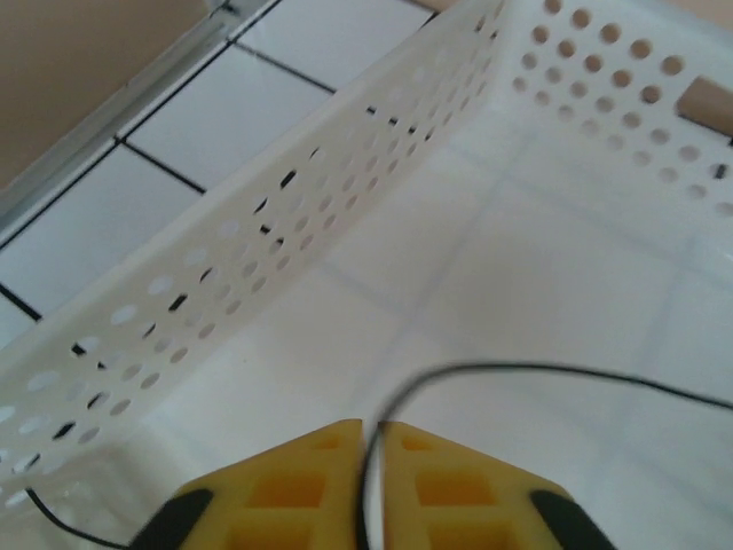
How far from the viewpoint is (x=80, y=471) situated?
0.601 feet

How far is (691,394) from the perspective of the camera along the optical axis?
0.644ft

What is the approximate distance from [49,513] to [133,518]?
0.04 m

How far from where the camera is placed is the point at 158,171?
254mm

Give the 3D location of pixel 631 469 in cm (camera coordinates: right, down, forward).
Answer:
(11.0, 7.9, 18.5)

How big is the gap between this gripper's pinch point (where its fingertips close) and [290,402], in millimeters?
112

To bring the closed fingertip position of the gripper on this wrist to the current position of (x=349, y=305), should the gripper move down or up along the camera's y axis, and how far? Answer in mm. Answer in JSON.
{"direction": "up", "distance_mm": 21}

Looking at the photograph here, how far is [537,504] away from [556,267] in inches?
7.09

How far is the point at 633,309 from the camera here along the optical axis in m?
0.21

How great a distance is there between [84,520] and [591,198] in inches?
10.85

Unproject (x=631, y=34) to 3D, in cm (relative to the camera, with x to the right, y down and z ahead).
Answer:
(11.6, -10.6, 19.5)

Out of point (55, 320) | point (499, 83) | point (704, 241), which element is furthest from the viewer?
point (499, 83)

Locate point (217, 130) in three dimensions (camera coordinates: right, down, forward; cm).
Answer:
(-8.7, -8.7, 26.6)

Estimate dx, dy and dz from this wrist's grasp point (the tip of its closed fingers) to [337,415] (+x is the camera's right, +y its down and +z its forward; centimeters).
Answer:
(-1.3, 2.5, 10.2)

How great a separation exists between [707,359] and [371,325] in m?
0.15

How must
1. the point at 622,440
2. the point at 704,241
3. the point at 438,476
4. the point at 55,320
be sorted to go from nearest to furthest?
the point at 438,476
the point at 55,320
the point at 622,440
the point at 704,241

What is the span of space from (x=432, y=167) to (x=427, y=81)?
2.10 inches

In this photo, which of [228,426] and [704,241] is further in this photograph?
[704,241]

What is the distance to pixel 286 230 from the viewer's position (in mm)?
192

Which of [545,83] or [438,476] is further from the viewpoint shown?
[545,83]

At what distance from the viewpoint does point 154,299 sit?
156 millimetres

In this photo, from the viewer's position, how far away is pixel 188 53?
1.027 ft

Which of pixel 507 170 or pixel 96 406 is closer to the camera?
pixel 96 406

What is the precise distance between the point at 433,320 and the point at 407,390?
3.5cm

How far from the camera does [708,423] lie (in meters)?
0.19

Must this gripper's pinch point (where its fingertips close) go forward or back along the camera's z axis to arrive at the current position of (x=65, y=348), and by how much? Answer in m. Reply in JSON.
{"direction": "forward", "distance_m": 0.045}

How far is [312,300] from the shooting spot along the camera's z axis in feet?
0.71
